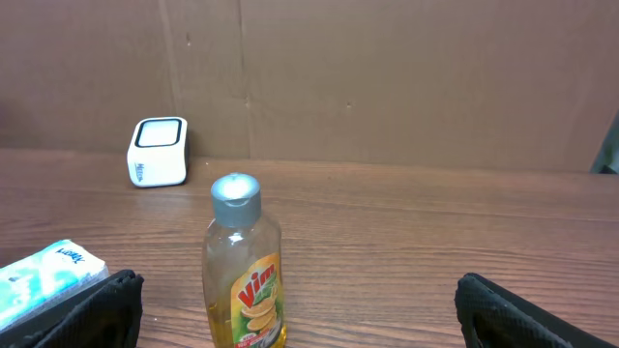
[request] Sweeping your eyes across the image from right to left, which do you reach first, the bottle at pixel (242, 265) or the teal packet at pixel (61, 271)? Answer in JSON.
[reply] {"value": "the bottle"}
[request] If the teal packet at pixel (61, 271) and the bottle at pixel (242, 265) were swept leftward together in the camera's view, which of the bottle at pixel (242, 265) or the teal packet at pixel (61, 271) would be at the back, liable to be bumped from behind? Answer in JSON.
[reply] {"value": "the bottle"}
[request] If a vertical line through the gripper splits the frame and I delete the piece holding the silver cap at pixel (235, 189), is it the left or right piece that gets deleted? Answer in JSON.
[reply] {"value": "left"}
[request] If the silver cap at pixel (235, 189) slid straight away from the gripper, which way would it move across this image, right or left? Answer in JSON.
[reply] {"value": "left"}
